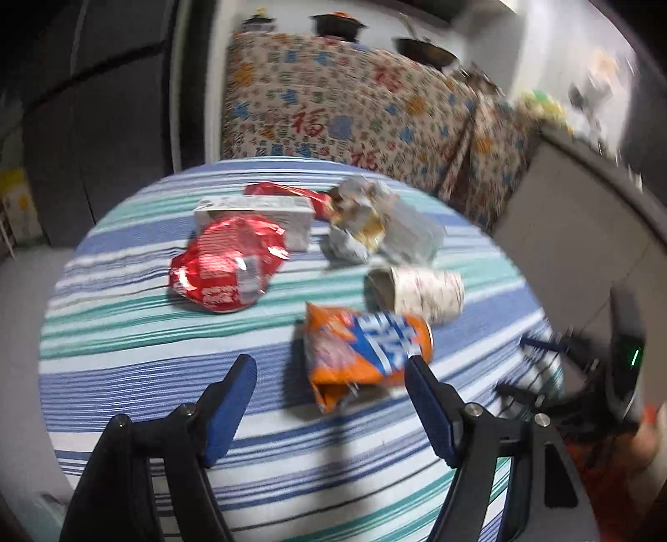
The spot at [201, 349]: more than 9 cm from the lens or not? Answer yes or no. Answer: yes
